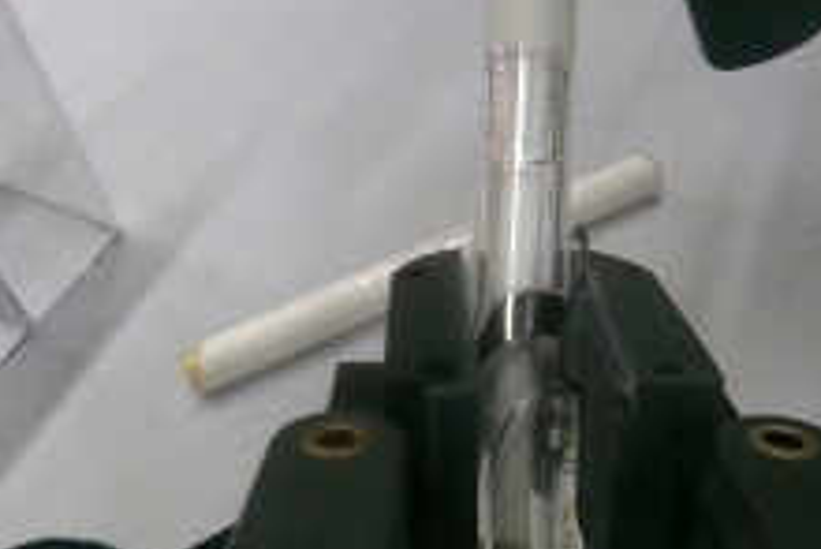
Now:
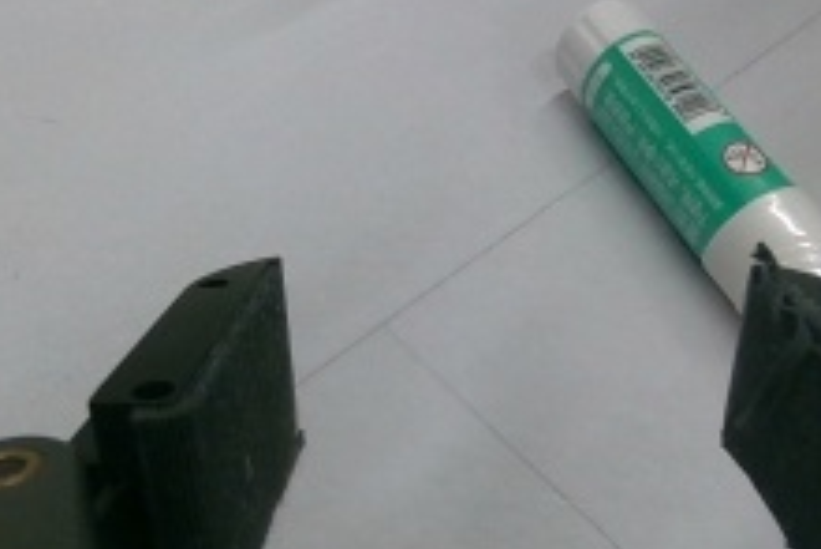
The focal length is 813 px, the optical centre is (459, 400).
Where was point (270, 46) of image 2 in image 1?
out of view
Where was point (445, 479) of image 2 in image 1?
out of view
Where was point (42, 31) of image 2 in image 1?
out of view
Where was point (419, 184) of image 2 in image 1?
out of view
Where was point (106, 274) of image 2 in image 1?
out of view
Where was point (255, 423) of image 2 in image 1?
on the gripper
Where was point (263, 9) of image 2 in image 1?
out of view
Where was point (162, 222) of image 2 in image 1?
out of view
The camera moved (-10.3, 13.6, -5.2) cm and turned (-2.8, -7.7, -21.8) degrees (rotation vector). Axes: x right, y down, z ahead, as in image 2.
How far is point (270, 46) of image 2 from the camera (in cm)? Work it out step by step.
Match in image 1: out of view, so can't triangulate
Depth ≈ 22.2 cm
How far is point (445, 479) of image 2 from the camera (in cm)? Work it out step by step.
Match in image 1: out of view, so can't triangulate
Depth ≈ 16.0 cm
